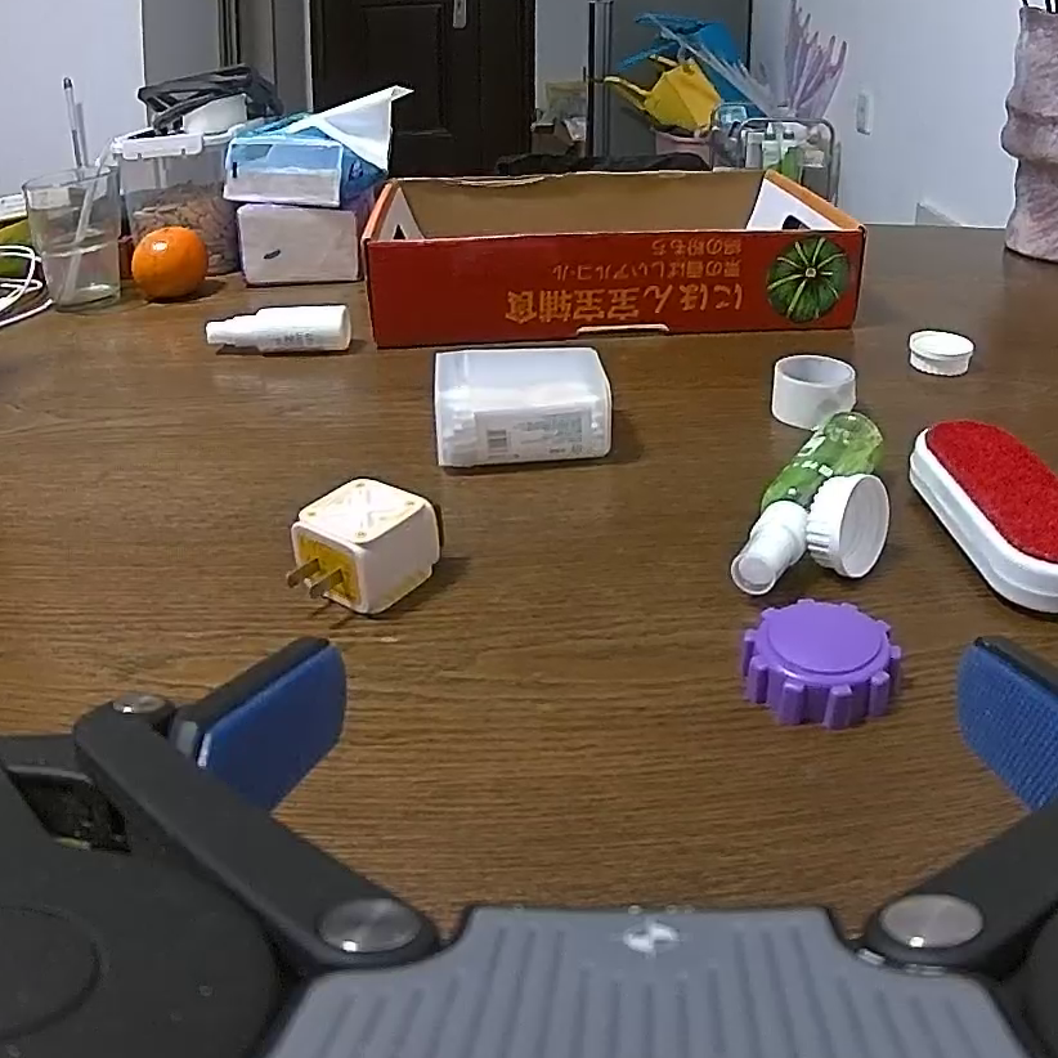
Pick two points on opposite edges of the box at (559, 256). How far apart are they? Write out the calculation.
Physical size ≈ 32.4 cm
Opposite edges: (366, 264), (862, 246)
Apparent size = √((862 − 366)² + (264 − 246)²) = 496 px
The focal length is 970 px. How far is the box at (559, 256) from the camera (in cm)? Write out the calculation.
Depth = focal length × physical size / apparent size = 970 × 32.4 / 496 = 63.4 cm
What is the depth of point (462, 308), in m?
0.602
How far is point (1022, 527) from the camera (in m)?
0.363
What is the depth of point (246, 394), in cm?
53.5
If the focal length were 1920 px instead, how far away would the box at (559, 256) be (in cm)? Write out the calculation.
Depth = focal length × physical size / apparent size = 1920 × 32.4 / 496 = 125.4 cm
